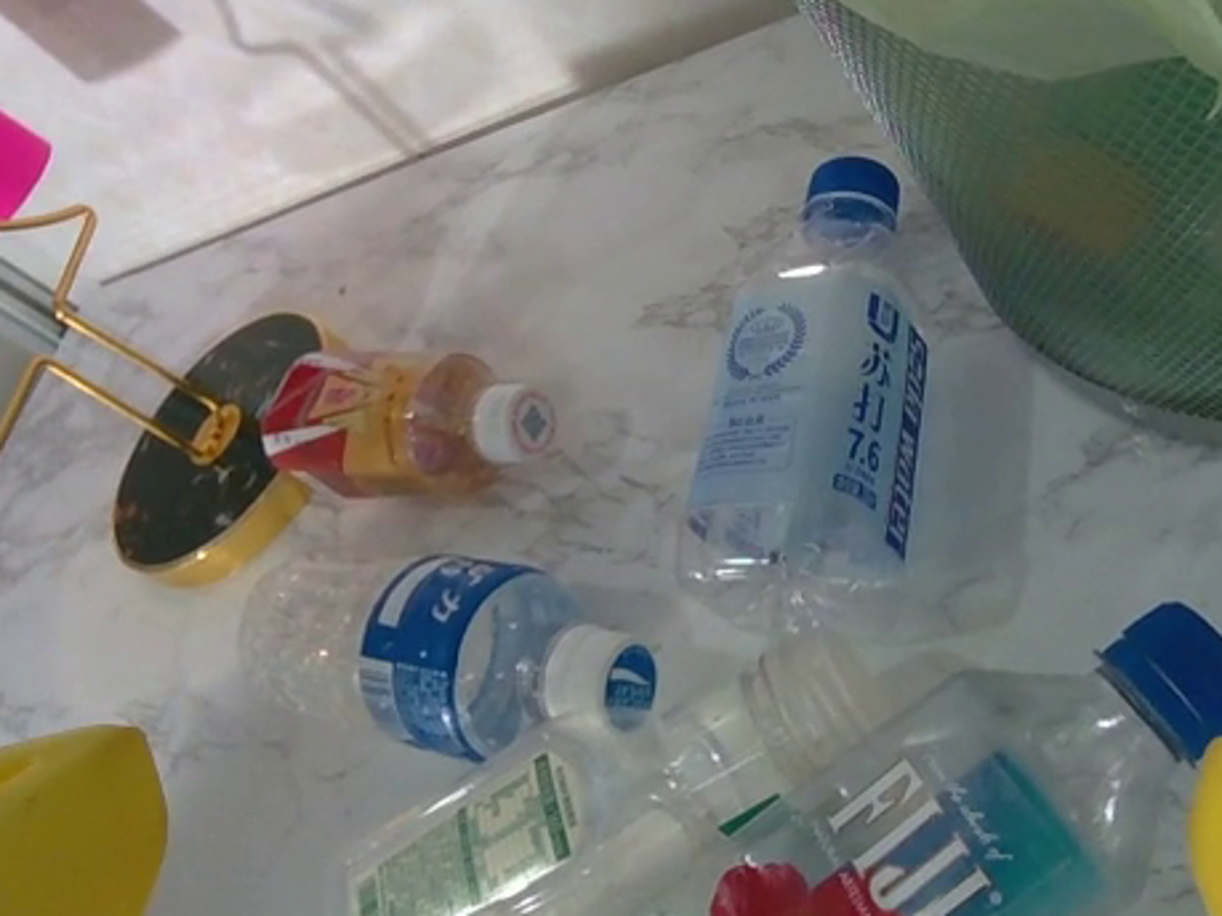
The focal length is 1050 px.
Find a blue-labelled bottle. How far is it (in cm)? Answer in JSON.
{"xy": [472, 643], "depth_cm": 31.2}
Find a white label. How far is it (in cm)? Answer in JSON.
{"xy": [512, 856], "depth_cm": 26.6}
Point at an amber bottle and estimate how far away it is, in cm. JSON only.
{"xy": [392, 416], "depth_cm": 40.6}
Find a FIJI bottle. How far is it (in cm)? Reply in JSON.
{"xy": [965, 856], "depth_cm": 21.5}
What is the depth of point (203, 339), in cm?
65.5
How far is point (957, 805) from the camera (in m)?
0.22
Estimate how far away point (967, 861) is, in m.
0.21
